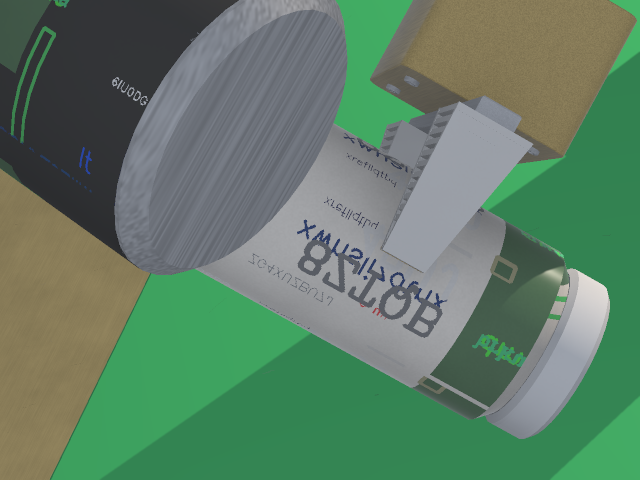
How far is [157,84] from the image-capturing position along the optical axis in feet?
1.112

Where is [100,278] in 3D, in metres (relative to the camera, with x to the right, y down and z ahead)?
(-0.249, 0.044, 2.126)

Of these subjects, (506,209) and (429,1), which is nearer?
(429,1)

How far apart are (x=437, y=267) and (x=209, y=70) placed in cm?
24.4

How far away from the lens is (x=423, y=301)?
0.575m

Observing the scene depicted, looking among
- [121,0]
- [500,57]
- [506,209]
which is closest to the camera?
[121,0]

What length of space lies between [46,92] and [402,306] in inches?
9.55

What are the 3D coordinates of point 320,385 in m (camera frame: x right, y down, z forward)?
(0.000, 0.058, 0.745)

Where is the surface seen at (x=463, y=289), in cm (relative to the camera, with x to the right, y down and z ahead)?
(4.4, 1.5, 57.6)

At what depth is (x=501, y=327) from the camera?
578 millimetres

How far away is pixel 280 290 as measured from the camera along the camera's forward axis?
580mm

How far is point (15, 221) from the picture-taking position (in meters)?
2.233

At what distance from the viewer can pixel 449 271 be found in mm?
576

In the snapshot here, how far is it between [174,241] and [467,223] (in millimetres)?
234

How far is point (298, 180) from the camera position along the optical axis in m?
0.392

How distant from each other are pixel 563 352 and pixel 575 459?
118 millimetres

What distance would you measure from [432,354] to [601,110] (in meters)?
0.279

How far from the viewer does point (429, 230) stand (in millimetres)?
563

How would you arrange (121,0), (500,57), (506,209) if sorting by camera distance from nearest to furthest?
(121,0)
(500,57)
(506,209)

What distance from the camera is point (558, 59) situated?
1.888 ft

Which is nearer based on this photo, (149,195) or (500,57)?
(149,195)

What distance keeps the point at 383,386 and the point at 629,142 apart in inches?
6.47
